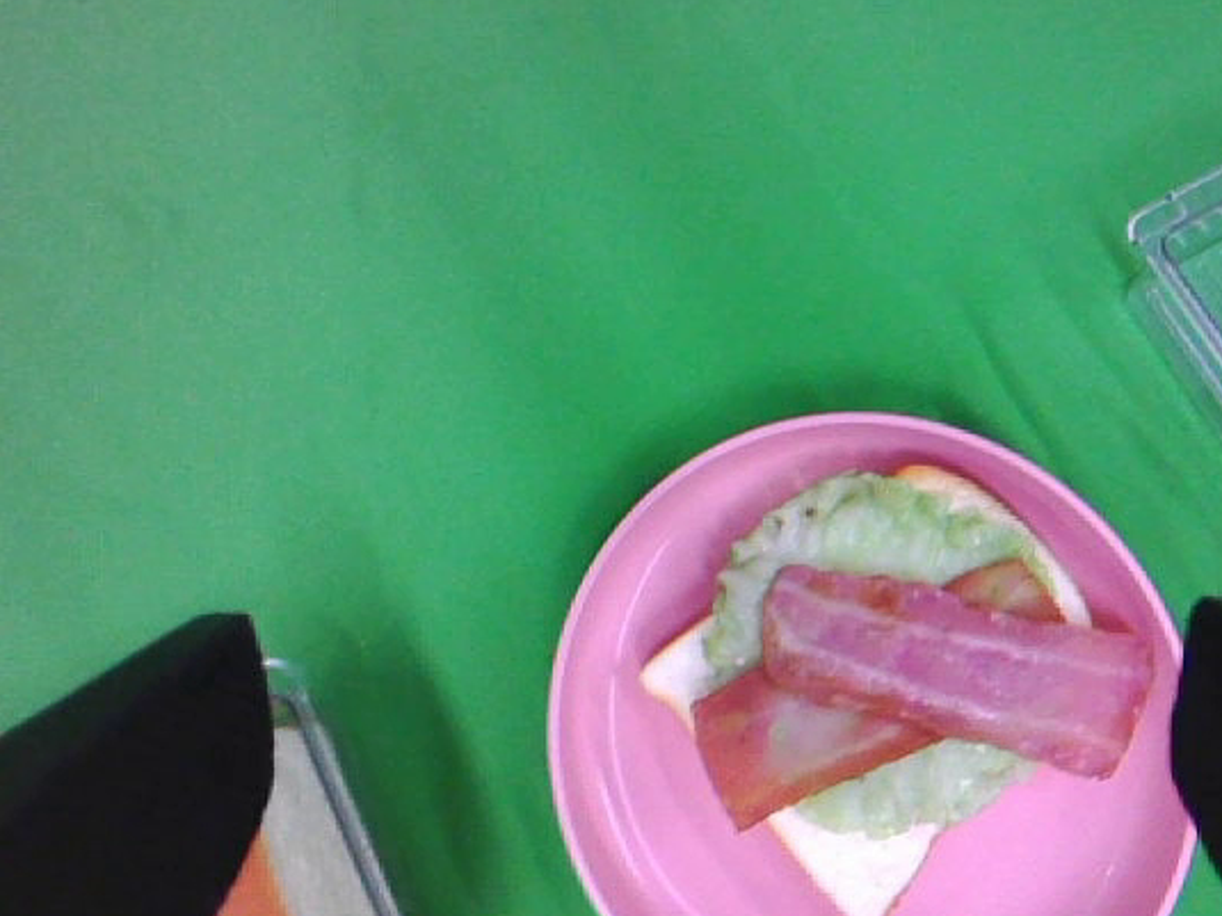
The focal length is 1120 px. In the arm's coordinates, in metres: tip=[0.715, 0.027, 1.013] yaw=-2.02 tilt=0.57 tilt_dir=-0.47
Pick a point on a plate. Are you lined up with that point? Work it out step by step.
Plate: pixel (1049, 889)
Where the gripper would land: (690, 646)
Offset right in the picture ≈ 0.120 m
Offset up in the picture ≈ -0.076 m
Picture right, in the arm's axes = (cos(yaw), sin(yaw)) = (cos(-2.02), sin(-2.02)) = (-0.434, -0.901)
Picture up, in the arm's axes = (-sin(yaw), cos(yaw)) = (0.901, -0.434)
Move = offset right × picture right + offset up × picture up = 0.120 × (-0.434, -0.901) + (-0.076) × (0.901, -0.434) = (-0.121, -0.075) m
Goal = tip + move = (0.715, 0.027) + (-0.121, -0.075) = (0.594, -0.048) m
Length of the move = √((-0.121)² + (-0.075)²) = 0.142 m
Lined up (within 0.02 m)? 0.142 ≥ 0.02, so no
